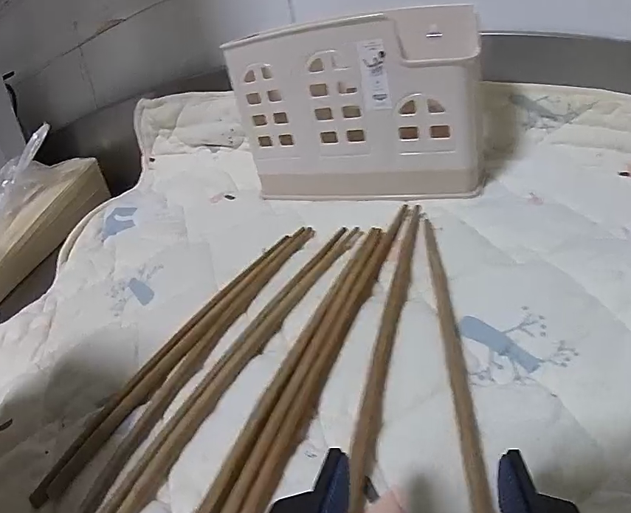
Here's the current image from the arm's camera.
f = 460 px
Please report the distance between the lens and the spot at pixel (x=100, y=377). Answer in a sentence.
The depth is 0.257 m.
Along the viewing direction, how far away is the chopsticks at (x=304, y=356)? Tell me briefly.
About 0.217 m from the camera.
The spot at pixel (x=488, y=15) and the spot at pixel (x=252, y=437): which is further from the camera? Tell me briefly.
The spot at pixel (x=488, y=15), I'd say.
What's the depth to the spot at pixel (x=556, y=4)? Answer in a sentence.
I'd estimate 0.329 m.
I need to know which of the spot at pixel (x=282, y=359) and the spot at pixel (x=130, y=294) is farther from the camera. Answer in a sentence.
The spot at pixel (x=130, y=294) sits farther back.
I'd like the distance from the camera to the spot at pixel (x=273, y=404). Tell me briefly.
Roughly 0.199 m.
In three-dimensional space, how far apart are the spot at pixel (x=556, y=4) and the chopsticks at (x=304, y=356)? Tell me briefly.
Straight line: 0.374 m.
